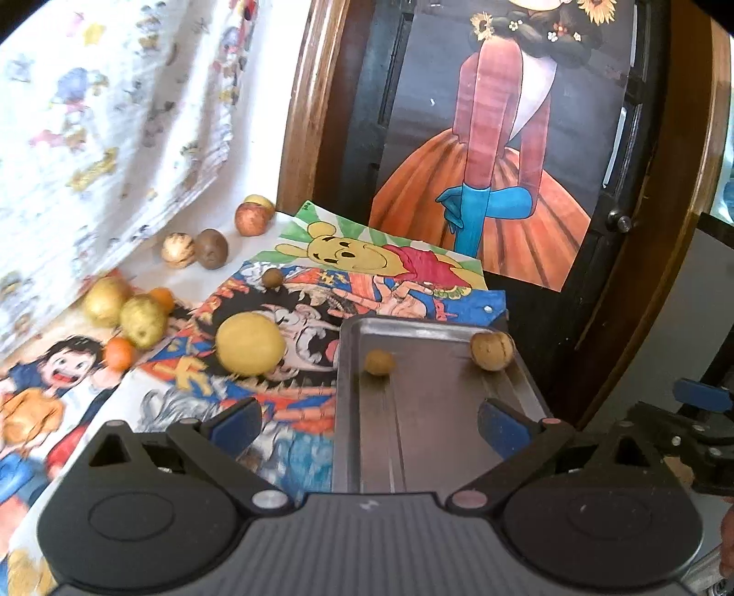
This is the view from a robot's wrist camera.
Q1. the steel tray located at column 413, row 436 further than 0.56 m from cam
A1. no

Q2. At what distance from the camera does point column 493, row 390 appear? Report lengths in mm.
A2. about 335 mm

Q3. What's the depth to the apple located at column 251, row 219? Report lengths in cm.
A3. about 54.5 cm

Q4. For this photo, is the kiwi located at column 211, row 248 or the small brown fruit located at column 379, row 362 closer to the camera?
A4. the small brown fruit

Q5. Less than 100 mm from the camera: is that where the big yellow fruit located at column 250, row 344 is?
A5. no

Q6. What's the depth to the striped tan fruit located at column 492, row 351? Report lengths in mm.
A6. about 336 mm

